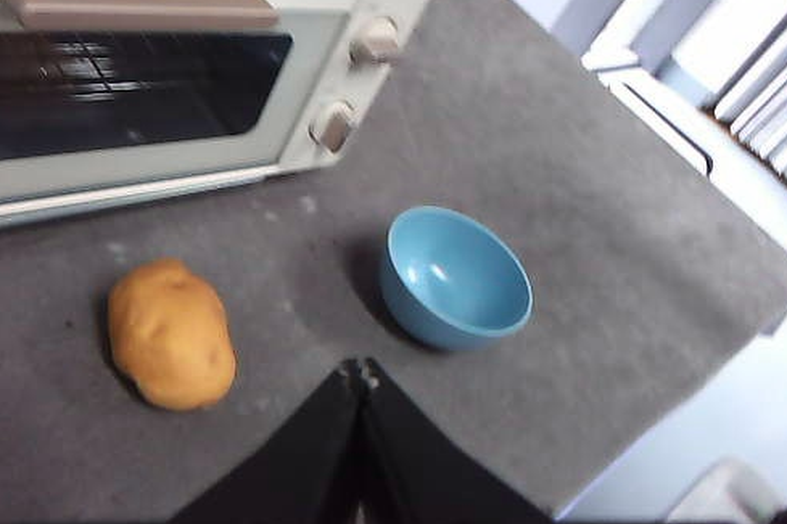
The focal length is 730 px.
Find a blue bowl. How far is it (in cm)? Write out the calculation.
Pixel: (454, 283)
Edge pixels: (393, 225), (502, 334)
Size in the image = √((502 − 393)² + (334 − 225)²) = 154 px
Physical size ≈ 11.3 cm
Distance = focal length × physical size / size in the image = 730 × 11.3 / 154 = 53.6 cm
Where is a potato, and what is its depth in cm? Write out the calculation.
Pixel: (169, 327)
Edge pixels: (152, 262), (186, 408)
Size in the image = √((186 − 152)² + (408 − 262)²) = 150 px
Physical size ≈ 8.6 cm
Distance = focal length × physical size / size in the image = 730 × 8.6 / 150 = 41.9 cm
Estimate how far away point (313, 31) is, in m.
0.471
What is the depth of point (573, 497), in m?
0.512
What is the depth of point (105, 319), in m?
0.451
